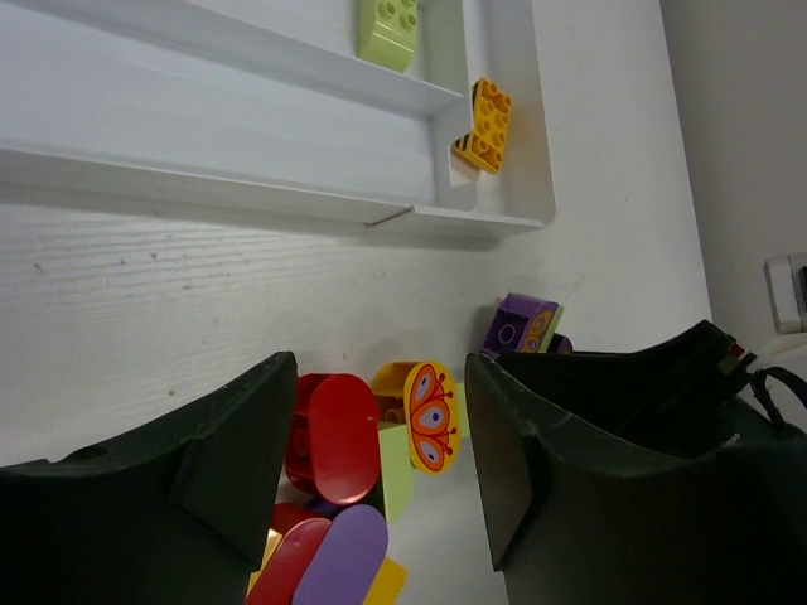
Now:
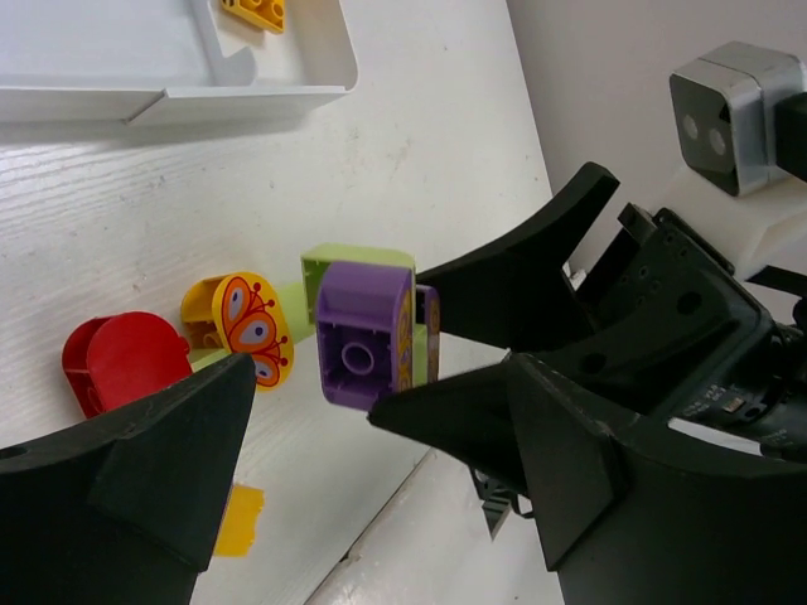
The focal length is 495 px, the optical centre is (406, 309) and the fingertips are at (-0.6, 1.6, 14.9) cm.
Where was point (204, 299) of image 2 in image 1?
[394, 378]
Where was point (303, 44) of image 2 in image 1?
[509, 185]
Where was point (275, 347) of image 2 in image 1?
[445, 435]
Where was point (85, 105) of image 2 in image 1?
[350, 209]
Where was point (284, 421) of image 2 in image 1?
[433, 510]
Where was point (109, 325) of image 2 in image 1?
[329, 381]
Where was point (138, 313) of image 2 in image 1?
[352, 376]
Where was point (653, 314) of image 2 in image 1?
out of view
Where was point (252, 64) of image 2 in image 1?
[475, 196]
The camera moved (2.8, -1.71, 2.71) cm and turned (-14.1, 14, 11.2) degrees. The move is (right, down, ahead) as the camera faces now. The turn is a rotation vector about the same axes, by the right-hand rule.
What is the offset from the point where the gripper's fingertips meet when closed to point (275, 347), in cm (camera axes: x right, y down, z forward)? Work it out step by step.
Match in image 1: (445, 435)
Lens distortion: small
Without the rotation = (445, 435) rotated by (14.1, -14, -11.2) degrees = (336, 313)
Shift in x = 336 - 275 = 61 px
Pixels from centre = 336 - 406 = -70 px
Depth = (focal length × move right - pixels from centre × move ahead) / shift = (495 × 2.8 - (-70) × 2.71) / 61 = (1386 - (-189.7)) / 61 = 1575.7 / 61 = 25.8 cm
Right of the camera = (x - centre x) × depth / focal length = (275 - 406) × 25.8 / 495 = -6.8 cm
Down from the camera = (y - centre y) × depth / focal length = (347 - 309) × 25.8 / 495 = 2.0 cm
Offset = (right, down, depth) - fingertips = (-6.8, 2.0, 25.8) - (-0.6, 1.6, 14.9) = (-6.2, 0.4, 10.9) cm
Between the fingers? no
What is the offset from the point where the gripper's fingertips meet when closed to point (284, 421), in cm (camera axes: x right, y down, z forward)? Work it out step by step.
Match in image 1: (433, 510)
Lens distortion: small
Without the rotation = (433, 510) rotated by (14.1, -14, -11.2) degrees = (338, 383)
Shift in x = 338 - 284 = 54 px
Pixels from centre = 338 - 406 = -68 px
Depth = (focal length × move right - pixels from centre × move ahead) / shift = (495 × 2.8 - (-68) × 2.71) / 54 = (1386 - (-184.28)) / 54 = 1570.28 / 54 = 29.1 cm
Right of the camera = (x - centre x) × depth / focal length = (284 - 406) × 29.1 / 495 = -7.2 cm
Down from the camera = (y - centre y) × depth / focal length = (421 - 309) × 29.1 / 495 = 6.6 cm
Offset = (right, down, depth) - fingertips = (-7.2, 6.6, 29.1) - (-0.6, 1.6, 14.9) = (-6.6, 5.0, 14.2) cm
Between the fingers? no
